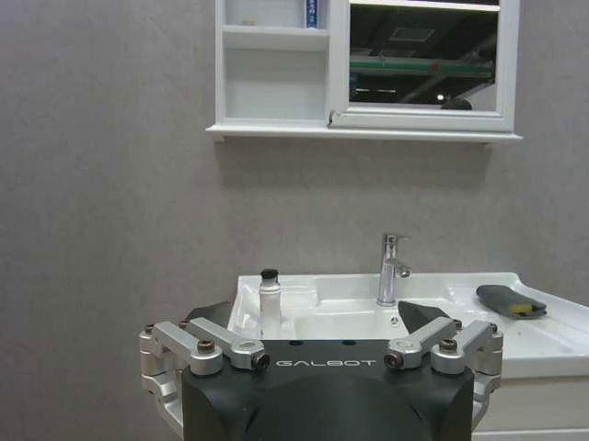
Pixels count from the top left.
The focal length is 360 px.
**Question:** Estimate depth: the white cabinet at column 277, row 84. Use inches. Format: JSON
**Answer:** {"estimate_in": 38.6}

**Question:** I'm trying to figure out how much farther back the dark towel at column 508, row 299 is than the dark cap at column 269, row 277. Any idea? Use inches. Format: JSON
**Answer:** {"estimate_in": 9.4}

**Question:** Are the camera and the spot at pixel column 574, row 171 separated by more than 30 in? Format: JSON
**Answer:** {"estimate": true}

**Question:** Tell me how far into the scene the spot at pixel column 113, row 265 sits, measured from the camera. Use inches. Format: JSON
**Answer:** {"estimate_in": 39.0}

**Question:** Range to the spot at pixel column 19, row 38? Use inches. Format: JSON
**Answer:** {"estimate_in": 36.7}

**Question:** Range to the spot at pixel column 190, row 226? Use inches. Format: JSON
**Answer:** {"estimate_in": 39.2}

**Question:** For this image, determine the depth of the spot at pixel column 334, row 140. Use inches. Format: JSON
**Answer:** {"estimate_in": 39.4}

